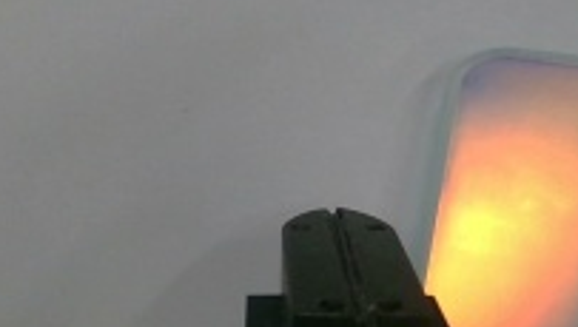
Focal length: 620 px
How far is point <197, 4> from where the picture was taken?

Depth: 0.153 m.

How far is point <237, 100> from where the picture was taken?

Depth: 0.137 m.

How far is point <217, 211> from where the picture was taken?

Depth: 0.123 m.

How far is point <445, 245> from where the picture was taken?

Depth: 0.109 m.

